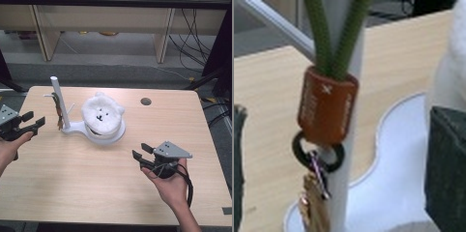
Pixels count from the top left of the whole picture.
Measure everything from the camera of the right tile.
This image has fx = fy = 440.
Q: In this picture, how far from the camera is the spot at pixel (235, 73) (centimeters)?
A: About 42.5 centimeters.
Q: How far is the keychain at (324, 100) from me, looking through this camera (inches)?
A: 6.9 inches from the camera.
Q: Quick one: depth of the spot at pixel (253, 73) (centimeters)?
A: I'd say 42.8 centimeters.
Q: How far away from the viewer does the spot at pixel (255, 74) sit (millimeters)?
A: 426 millimeters.
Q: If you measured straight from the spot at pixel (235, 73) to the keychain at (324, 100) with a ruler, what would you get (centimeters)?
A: Best guess: 27.4 centimeters.
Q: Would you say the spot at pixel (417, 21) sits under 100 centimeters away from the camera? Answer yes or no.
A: Yes.
